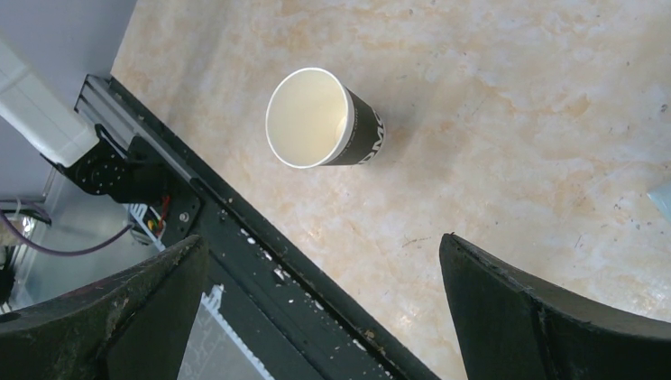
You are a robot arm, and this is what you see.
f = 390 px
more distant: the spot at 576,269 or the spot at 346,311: spot at 346,311
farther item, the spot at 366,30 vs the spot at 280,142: spot at 366,30
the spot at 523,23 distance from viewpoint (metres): 0.35
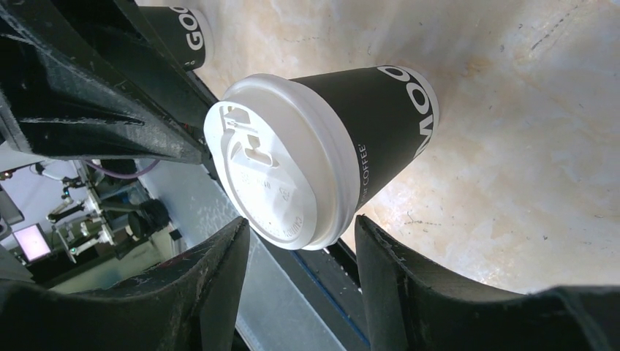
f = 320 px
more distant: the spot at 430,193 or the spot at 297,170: spot at 430,193
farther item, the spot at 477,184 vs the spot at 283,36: spot at 283,36
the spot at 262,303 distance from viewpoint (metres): 0.57
